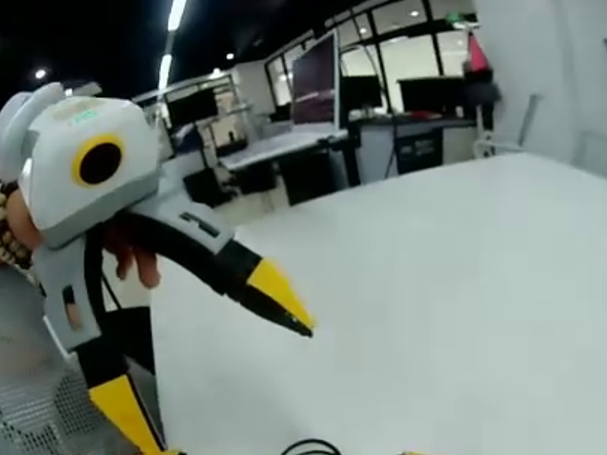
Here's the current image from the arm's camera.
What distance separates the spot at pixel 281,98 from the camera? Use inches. about 200.1 in
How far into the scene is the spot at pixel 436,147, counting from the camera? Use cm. about 210.3 cm
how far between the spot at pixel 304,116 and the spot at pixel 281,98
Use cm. about 468.4 cm
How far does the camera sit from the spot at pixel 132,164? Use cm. about 14.4 cm
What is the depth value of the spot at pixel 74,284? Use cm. about 12.9 cm
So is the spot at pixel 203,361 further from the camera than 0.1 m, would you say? yes
